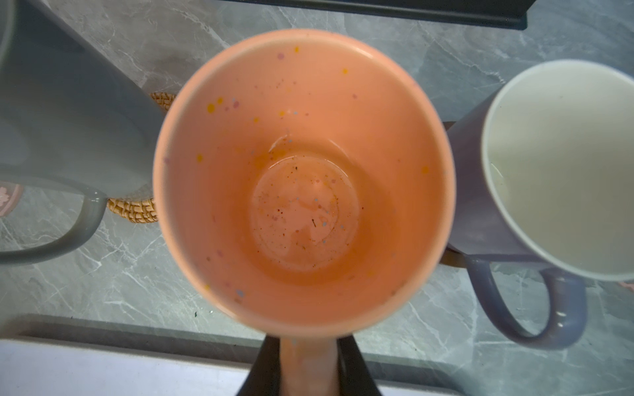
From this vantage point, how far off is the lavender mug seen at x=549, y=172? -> roughly 13.9 centimetres
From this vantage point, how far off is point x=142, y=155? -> roughly 14.5 centimetres
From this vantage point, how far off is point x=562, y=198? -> roughly 13.2 centimetres
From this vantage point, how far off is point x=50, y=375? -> roughly 16.5 centimetres
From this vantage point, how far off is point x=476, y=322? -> roughly 16.9 centimetres
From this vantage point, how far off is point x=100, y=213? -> roughly 15.1 centimetres
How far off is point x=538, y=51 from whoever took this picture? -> roughly 20.6 centimetres
